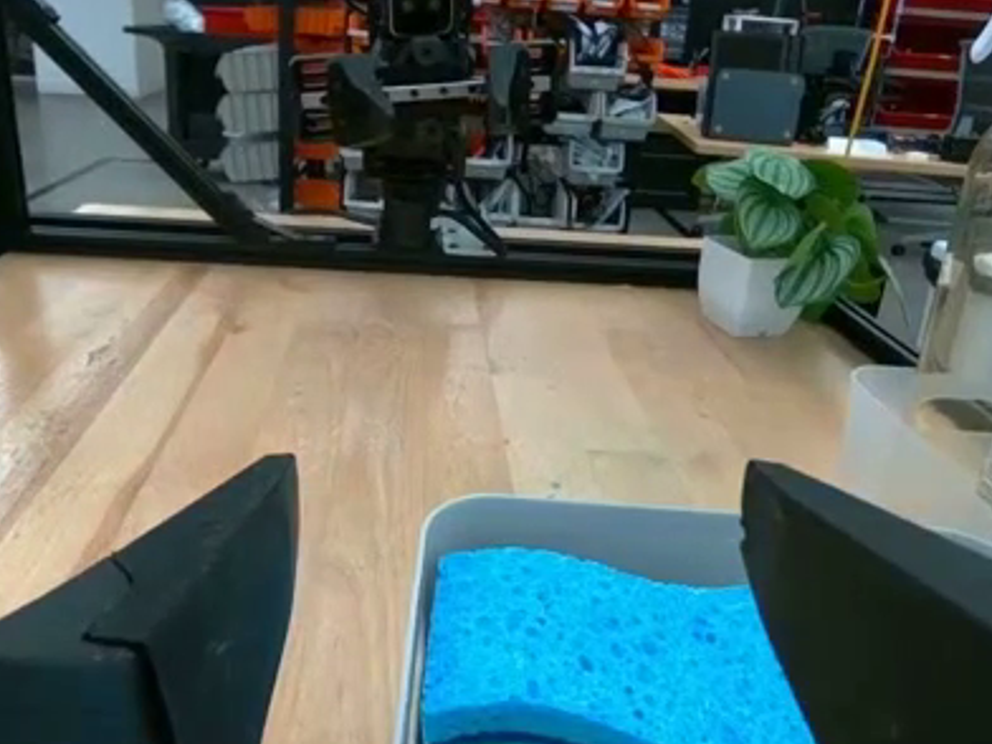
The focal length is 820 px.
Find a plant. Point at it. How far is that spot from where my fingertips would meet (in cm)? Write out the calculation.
Where the fingertips would meet: at (528, 492), depth ≈ 10.9 cm
Plant: at (785, 198), depth ≈ 59.6 cm
Ahead = object depth - fingertip depth = 59.6 - 10.9 = 48.7 cm
Right of the fingertips ≈ 23.5 cm
Down from the fingertips ≈ -13.1 cm
Total distance = sqrt(ahead^2 + right^2 + down^2) = sqrt(48.7^2 + 23.5^2 + (-13.1)^2) = 55.6 cm
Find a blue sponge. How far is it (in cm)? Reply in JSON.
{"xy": [606, 661], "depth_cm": 21.6}
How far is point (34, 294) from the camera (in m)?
0.641
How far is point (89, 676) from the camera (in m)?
0.055
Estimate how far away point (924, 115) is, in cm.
407.5
